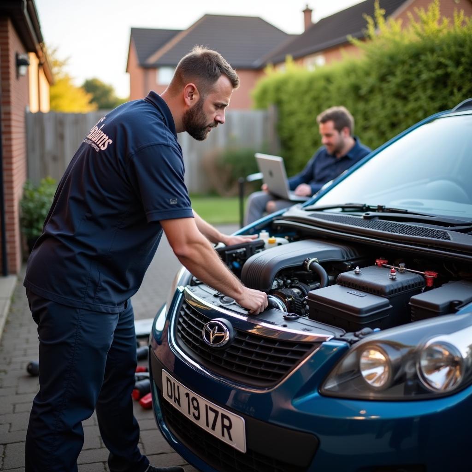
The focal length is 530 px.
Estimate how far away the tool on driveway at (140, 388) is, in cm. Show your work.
Opposite edges: (139, 380), (139, 400)
Real size ~ 13.5 cm
Size in pixels = 400 - 380 = 20 px
Depth = focal length * real size / size in pixels = 530 * 13.5 / 20 = 357.8 cm
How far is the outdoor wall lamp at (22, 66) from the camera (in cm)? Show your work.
Opposite edges: (22, 53), (23, 76)
Real size ~ 33.3 cm
Size in pixels = sqrt((23 - 22)**2 + (76 - 53)**2) = 23 px
Depth = focal length * real size / size in pixels = 530 * 33.3 / 23 = 767.3 cm
